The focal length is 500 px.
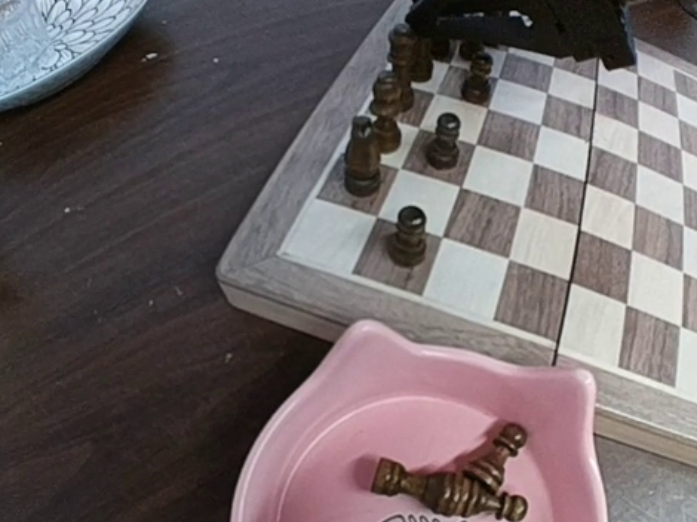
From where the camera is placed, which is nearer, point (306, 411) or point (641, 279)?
point (306, 411)

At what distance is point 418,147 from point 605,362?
0.435 feet

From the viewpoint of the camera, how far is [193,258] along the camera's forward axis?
9.37 inches

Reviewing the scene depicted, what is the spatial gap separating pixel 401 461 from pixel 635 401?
98mm

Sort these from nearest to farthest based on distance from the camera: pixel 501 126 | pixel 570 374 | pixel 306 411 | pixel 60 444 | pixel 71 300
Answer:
pixel 570 374, pixel 306 411, pixel 60 444, pixel 71 300, pixel 501 126

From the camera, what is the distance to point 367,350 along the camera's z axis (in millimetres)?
156

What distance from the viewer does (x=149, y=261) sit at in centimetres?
23.8

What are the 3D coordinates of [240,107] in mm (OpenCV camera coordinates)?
(-66, -95, 294)

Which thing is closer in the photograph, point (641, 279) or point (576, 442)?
point (576, 442)

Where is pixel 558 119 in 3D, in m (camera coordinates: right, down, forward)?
(0.114, -0.080, 0.253)

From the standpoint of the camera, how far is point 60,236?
24.9cm

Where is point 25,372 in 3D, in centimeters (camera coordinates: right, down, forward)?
(-16.0, 5.1, 20.8)

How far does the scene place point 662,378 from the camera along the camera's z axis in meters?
0.17

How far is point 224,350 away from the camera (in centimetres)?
21.3

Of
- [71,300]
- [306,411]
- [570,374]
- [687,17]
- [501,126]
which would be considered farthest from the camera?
[687,17]

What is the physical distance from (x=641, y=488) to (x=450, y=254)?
13.4 centimetres

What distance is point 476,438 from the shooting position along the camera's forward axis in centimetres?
18.0

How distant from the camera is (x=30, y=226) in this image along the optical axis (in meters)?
0.25

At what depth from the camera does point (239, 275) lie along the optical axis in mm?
204

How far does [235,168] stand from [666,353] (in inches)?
9.21

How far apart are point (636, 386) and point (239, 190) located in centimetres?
21.3

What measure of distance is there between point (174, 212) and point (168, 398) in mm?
100
